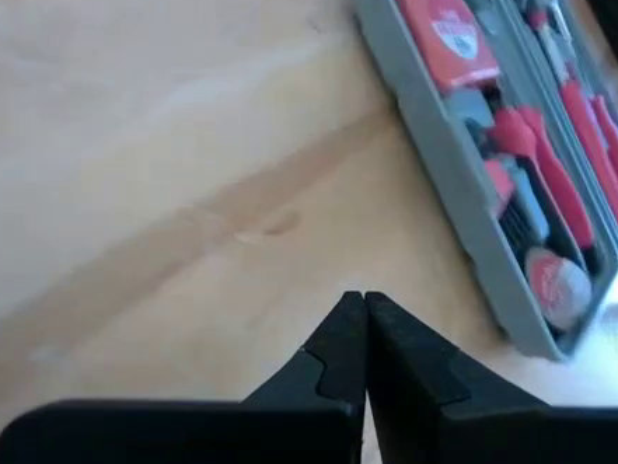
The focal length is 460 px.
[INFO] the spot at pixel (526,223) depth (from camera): 23.1 cm
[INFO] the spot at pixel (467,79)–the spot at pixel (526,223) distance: 7.9 cm
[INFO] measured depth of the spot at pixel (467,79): 22.0 cm
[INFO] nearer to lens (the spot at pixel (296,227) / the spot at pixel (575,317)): the spot at pixel (296,227)
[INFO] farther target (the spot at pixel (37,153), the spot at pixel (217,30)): the spot at pixel (217,30)
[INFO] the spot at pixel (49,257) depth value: 11.1 cm
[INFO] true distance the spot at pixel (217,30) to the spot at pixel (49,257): 10.0 cm
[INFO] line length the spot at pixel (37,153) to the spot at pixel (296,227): 8.2 cm
